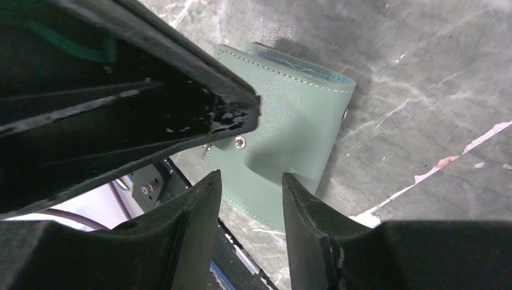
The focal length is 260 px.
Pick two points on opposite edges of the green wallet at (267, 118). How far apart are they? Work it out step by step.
Real size ≈ 10.0 cm
Edge pixels: (235, 205), (290, 56)
Size in the image = √((290 - 235)² + (205 - 56)²) = 159 px
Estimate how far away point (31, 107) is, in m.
0.063
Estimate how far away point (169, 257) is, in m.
0.066
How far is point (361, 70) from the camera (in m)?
0.131
